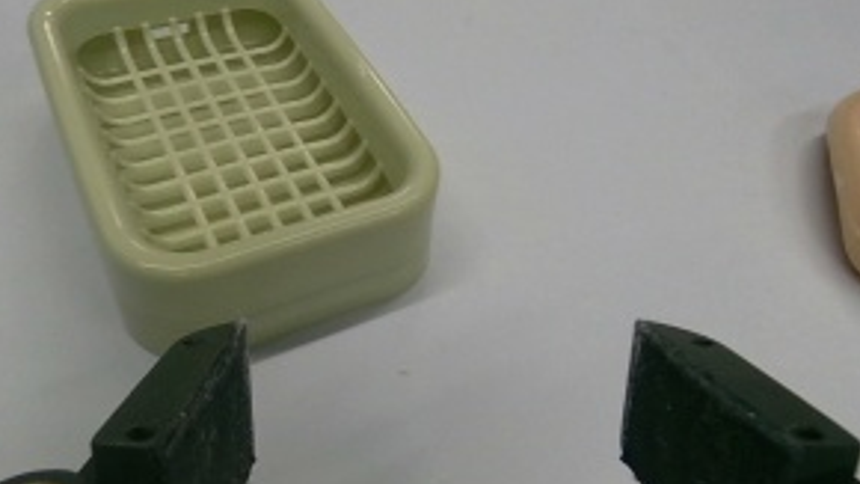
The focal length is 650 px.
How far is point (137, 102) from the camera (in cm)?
19.1
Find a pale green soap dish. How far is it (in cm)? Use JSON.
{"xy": [259, 173], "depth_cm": 18.2}
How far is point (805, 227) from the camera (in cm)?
20.8
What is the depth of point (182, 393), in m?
0.08
